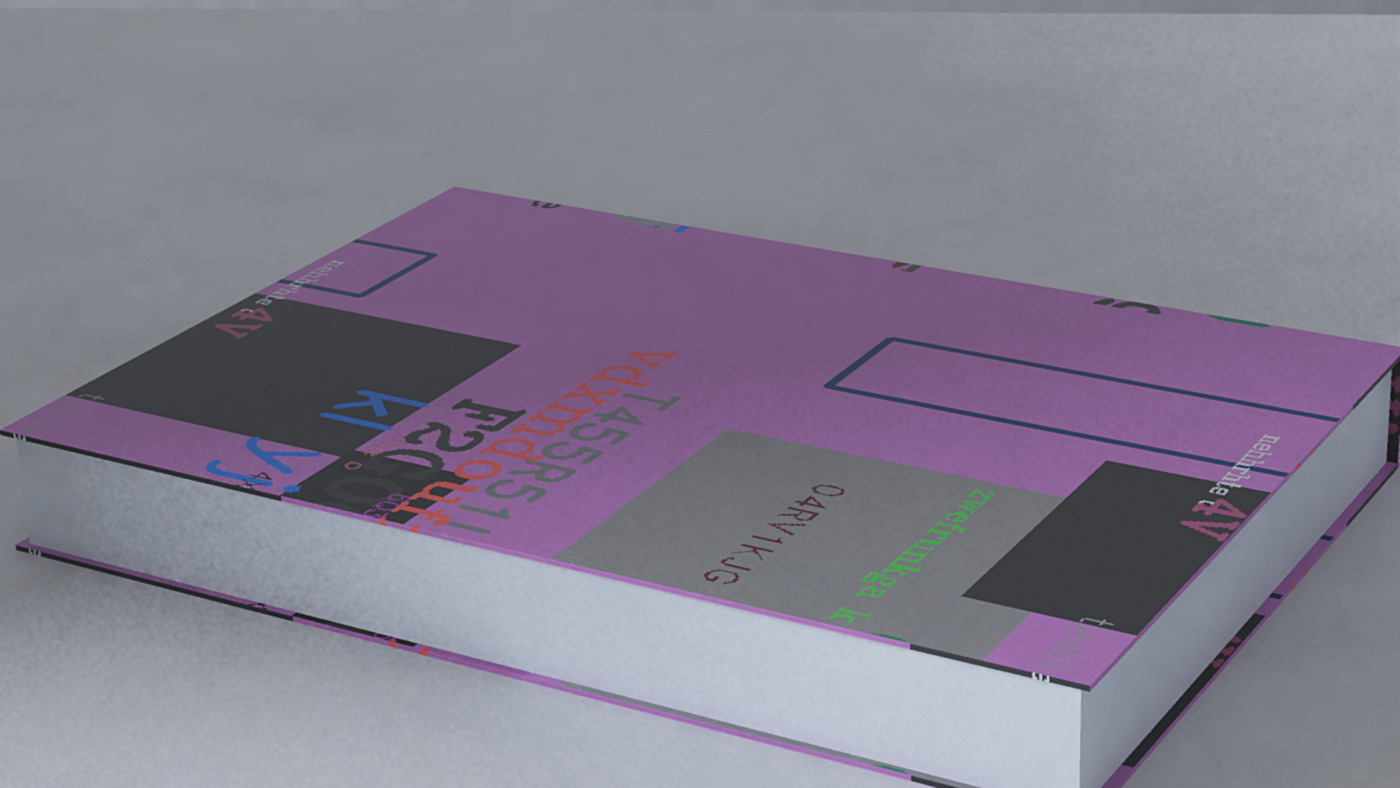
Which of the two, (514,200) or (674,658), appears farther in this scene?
(514,200)

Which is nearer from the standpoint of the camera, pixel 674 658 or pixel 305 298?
pixel 674 658

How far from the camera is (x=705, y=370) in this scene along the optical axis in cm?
53.6

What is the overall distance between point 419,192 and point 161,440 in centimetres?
18.9

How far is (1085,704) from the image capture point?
0.43 meters

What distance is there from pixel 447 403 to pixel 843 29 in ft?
0.99

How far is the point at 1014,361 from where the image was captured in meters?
0.54

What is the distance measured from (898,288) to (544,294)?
66 mm

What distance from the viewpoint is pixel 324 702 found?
0.48 meters

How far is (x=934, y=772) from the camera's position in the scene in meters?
0.45

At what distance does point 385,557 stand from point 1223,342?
0.507ft

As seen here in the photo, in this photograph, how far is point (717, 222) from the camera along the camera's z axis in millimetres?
671

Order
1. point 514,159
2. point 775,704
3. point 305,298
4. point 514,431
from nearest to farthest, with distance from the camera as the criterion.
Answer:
1. point 775,704
2. point 514,431
3. point 305,298
4. point 514,159

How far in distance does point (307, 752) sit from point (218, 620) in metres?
0.05

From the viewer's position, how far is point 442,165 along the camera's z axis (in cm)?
71.3

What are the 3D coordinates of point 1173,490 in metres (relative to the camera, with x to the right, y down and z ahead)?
(0.075, 0.015, 0.485)

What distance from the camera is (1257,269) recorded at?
63.5 cm

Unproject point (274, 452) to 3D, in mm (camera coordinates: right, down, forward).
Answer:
(-70, 10, 510)

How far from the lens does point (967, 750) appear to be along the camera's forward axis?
0.45 meters

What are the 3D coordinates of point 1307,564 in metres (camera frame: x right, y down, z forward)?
(0.100, 0.028, 0.508)

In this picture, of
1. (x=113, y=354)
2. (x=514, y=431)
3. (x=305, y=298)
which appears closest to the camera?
(x=514, y=431)

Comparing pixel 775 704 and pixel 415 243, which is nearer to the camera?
pixel 775 704

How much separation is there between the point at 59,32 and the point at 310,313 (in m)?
0.29
